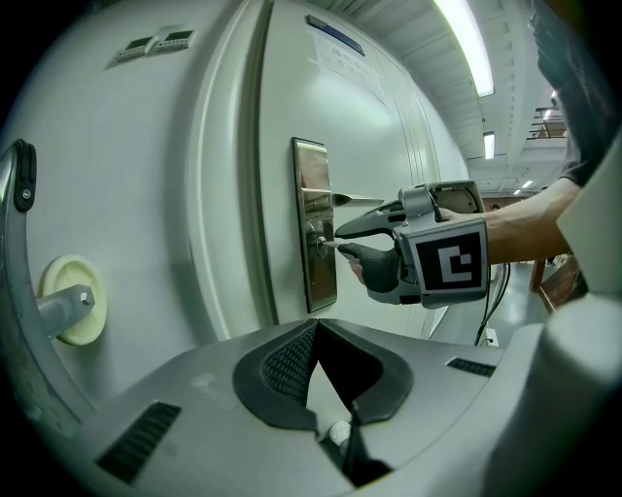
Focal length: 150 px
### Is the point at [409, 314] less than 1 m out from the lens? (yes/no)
yes

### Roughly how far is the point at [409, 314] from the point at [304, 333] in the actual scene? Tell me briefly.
Roughly 0.659 m in a straight line.

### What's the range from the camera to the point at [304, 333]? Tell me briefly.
Estimated at 0.086 m.

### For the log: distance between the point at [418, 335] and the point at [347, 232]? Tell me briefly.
Somewhere around 0.909 m.

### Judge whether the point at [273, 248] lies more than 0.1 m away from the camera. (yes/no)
yes

